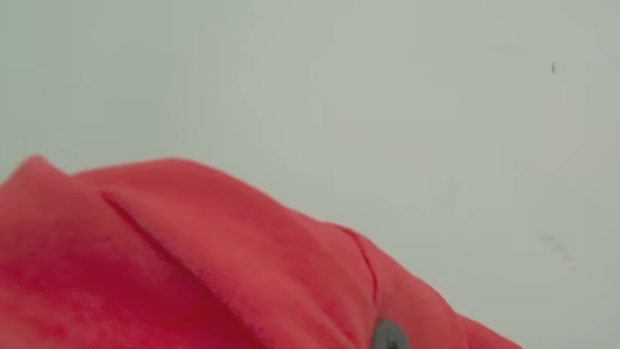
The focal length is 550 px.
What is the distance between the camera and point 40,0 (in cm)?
61.0

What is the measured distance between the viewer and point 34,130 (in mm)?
641

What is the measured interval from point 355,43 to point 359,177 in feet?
0.396

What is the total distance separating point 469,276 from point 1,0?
1.800 feet

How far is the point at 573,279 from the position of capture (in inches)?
19.80

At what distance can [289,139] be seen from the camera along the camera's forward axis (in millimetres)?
562

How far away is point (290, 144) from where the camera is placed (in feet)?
1.844

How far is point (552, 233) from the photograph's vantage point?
1.648 feet

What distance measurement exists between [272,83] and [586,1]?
285mm

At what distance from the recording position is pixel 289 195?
1.874 ft

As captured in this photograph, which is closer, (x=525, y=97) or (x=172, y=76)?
(x=525, y=97)

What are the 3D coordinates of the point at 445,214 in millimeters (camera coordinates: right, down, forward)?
(132, 37, 529)

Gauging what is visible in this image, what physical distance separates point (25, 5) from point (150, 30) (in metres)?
0.138

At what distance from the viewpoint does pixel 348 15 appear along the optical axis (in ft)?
1.727

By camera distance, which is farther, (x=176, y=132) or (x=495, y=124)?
(x=176, y=132)

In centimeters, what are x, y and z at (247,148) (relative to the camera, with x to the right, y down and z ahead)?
(-6.2, -2.4, 57.6)

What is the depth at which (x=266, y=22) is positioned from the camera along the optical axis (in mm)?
549

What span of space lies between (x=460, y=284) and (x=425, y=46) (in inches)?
8.98

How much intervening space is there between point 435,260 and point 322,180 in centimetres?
13.9

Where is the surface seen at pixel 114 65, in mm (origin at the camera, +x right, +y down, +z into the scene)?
(-194, -104, 600)
